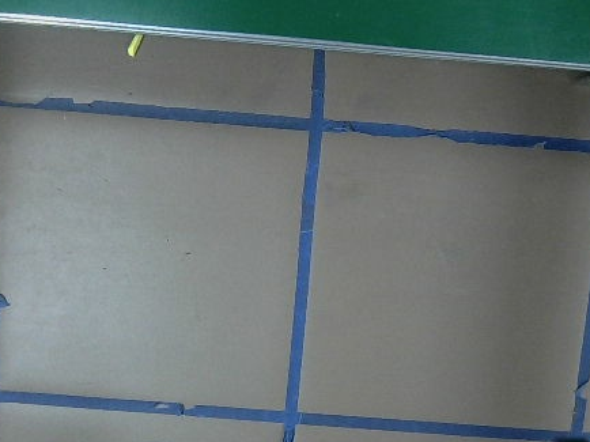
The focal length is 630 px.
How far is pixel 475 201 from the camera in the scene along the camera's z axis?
50.3 centimetres

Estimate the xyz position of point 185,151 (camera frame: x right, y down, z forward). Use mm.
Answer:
(-87, -55, 503)

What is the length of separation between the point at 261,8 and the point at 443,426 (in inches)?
14.16

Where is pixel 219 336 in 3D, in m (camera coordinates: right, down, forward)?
(-0.062, 0.095, 0.516)

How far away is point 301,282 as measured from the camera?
0.51 meters

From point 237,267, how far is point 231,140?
0.333 feet

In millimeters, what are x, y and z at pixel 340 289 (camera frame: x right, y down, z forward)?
(37, 55, 511)

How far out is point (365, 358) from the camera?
516 millimetres

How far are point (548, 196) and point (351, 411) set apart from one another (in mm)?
238

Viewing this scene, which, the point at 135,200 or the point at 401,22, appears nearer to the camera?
the point at 401,22

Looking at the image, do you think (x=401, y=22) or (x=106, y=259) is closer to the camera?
(x=401, y=22)

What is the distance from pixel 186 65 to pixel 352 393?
0.974ft

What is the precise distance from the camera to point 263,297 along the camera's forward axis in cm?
51.3

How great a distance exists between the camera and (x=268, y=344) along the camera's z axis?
1.694ft

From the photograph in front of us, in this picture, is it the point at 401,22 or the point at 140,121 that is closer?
the point at 401,22

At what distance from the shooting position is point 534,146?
498 mm

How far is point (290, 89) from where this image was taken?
49.7 centimetres

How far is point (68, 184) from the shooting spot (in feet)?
1.66

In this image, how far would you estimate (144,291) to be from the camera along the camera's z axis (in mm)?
514

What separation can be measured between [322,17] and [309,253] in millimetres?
185

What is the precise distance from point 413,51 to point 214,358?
0.29m
